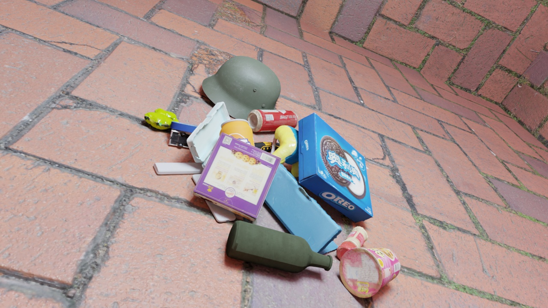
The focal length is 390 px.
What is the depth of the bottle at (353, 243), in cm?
88.9
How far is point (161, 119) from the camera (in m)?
0.992
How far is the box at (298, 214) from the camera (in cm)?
90.6
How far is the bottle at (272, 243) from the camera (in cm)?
75.8
